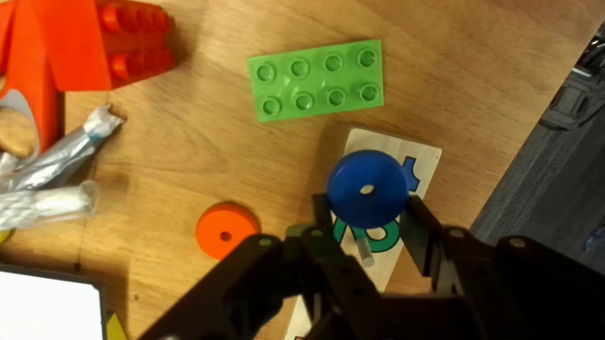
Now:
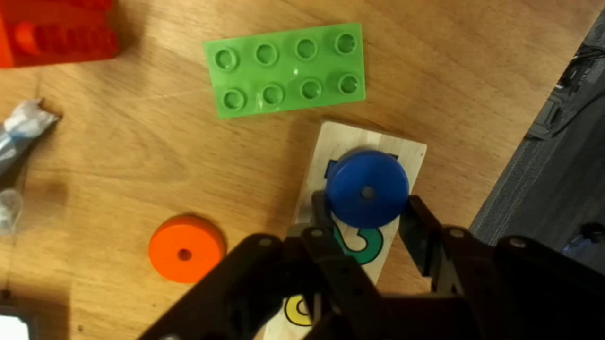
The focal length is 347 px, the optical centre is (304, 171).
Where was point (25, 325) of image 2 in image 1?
[97, 291]
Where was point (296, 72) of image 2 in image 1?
[324, 82]
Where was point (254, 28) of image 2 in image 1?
[289, 43]
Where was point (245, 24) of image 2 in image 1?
[280, 40]
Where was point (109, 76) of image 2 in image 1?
[166, 85]
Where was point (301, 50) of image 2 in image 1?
[328, 65]
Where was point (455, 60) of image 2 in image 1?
[465, 68]
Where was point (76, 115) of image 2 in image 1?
[138, 118]
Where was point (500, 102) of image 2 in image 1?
[507, 105]
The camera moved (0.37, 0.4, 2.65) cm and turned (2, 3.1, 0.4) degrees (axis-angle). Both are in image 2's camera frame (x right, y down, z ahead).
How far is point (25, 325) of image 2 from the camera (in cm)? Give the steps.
Match in image 1: (97, 291)
Lens distortion: small
Corrected for the turn = (97, 291) rotated by (-2, -3.1, -0.4) degrees = (69, 311)
Disparity in x = 69 − 25 = 44 px
Pixels from centre = 69 − 304 = -235 px
Depth = (focal length × move right − pixels from centre × move ahead) ÷ disparity = (347 × 0.37 − (-235) × 2.65) ÷ 44 = (128.39 − (-622.75)) ÷ 44 = 751.14 ÷ 44 = 17.1 cm
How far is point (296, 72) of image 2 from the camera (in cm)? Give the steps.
Match in image 1: (324, 82)
Lens distortion: small
Corrected for the turn = (324, 82) rotated by (-2, -3.1, -0.4) degrees = (305, 95)
Disparity in y = 95 − 72 = 23 px
Pixels from centre = 95 − 171 = -76 px
Depth = (focal length × move down − pixels from centre × move ahead) ÷ disparity = (347 × 0.4 − (-76) × 2.65) ÷ 23 = (138.8 − (-201.4)) ÷ 23 = 340.2 ÷ 23 = 14.8 cm
